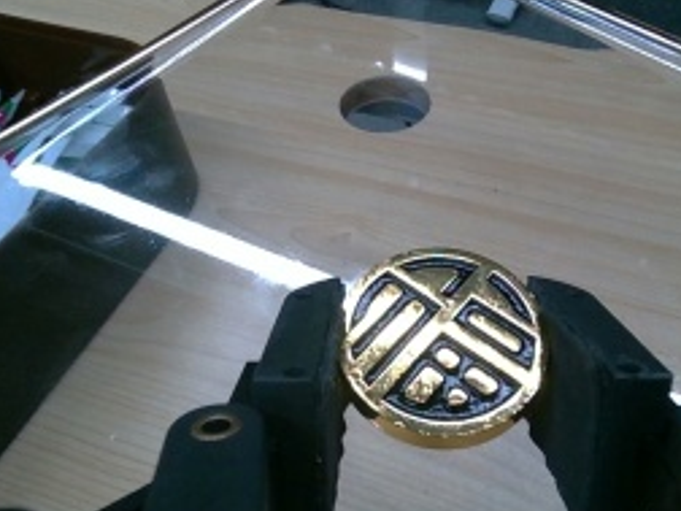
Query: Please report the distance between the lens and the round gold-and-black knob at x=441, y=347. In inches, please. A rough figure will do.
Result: about 4 inches
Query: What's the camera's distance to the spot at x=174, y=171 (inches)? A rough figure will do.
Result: about 11 inches
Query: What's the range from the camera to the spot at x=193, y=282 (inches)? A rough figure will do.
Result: about 10 inches
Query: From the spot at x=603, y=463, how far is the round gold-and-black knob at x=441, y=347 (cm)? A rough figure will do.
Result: about 3 centimeters
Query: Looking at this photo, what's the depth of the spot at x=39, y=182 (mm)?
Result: about 234 millimeters
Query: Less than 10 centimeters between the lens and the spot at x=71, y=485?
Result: nope
